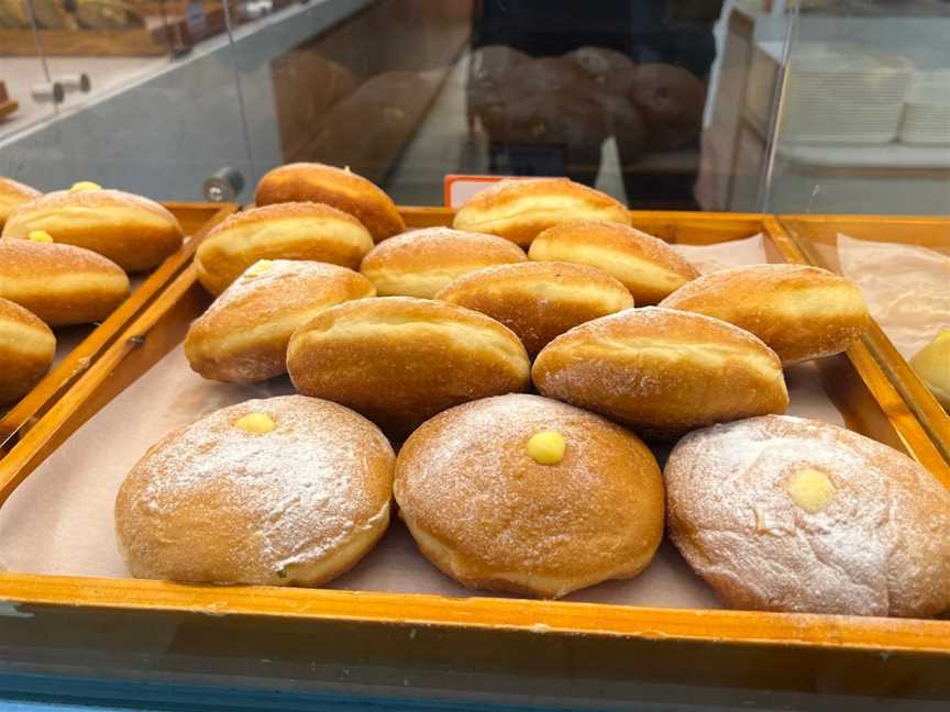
Prompt: How far is the round doughnut at pixel (258, 497) from where the picture was taken?
Response: About 13.4 inches

Prompt: how long the round doughnut at pixel (258, 497) in real life
Response: About 3.7 inches

